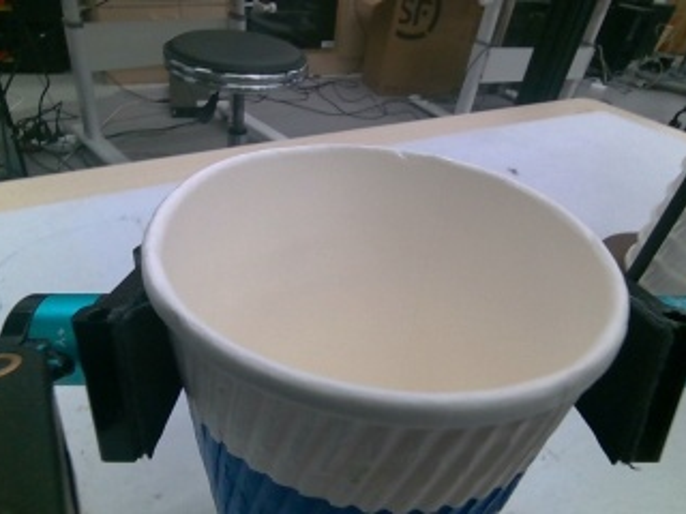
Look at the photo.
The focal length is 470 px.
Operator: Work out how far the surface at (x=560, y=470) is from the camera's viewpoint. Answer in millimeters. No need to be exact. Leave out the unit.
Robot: 167
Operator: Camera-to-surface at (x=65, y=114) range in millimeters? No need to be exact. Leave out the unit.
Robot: 1748
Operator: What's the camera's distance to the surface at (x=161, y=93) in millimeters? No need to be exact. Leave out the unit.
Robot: 2160
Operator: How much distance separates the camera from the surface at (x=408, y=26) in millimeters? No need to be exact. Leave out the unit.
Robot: 2350
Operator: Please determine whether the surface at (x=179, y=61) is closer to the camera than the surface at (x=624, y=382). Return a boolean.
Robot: false
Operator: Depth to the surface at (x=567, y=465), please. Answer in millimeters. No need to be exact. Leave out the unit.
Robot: 168
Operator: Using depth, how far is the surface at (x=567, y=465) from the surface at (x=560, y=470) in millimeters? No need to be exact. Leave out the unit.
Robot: 3
